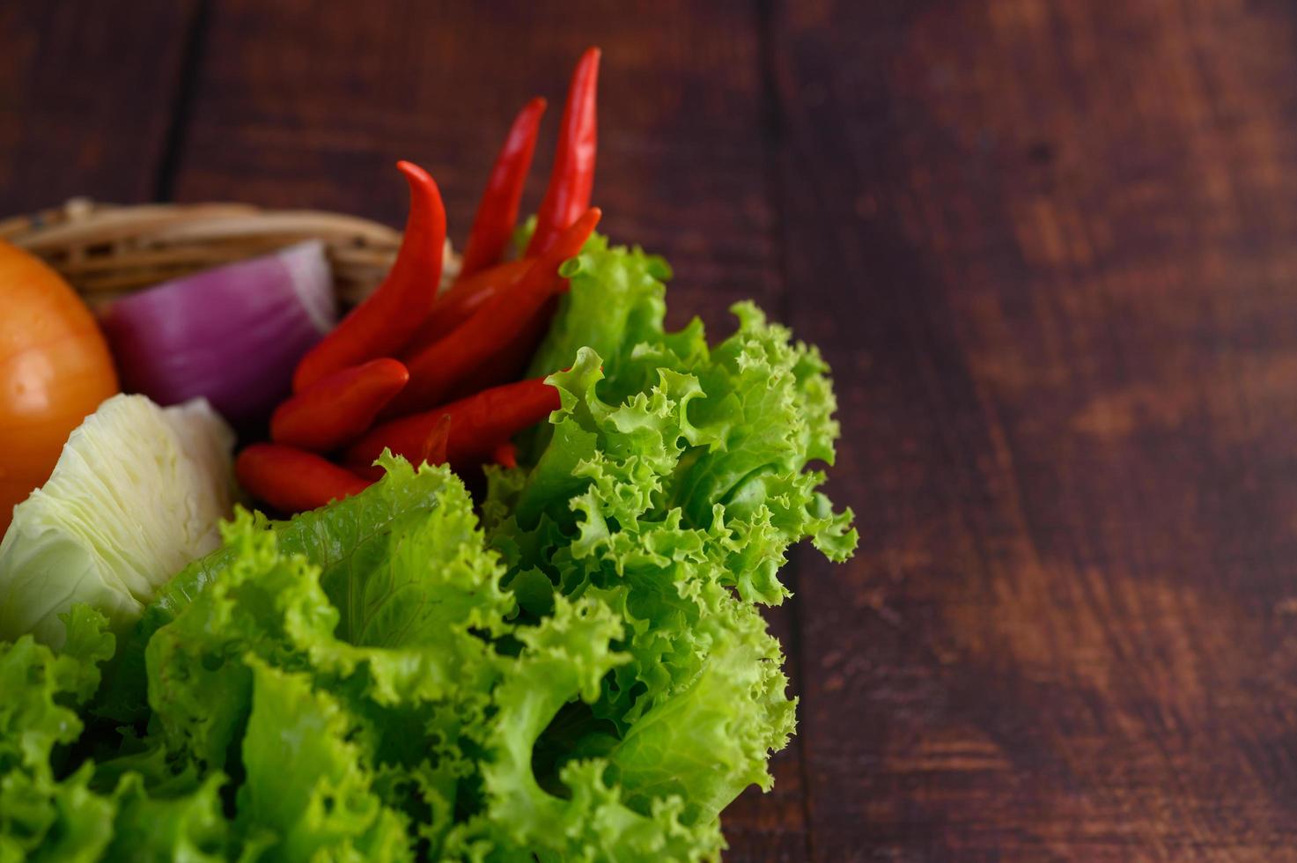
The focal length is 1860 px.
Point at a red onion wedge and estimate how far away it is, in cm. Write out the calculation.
Position in the image: (224, 331)
Endpoints: (118, 367), (331, 298)
Apparent size = √((331 - 118)² + (367 - 298)²) = 224 px
True size ≈ 5.8 cm
Depth = focal length × true size / apparent size = 1860 × 5.8 / 224 = 48.2 cm
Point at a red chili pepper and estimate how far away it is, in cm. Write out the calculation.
Position in the image: (392, 295)
Endpoints: (298, 391), (438, 191)
Apparent size = √((438 - 298)² + (391 - 191)²) = 244 px
True size ≈ 5.8 cm
Depth = focal length × true size / apparent size = 1860 × 5.8 / 244 = 44.2 cm
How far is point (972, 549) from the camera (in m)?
0.51
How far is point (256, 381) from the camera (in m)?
0.49
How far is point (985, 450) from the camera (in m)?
0.53
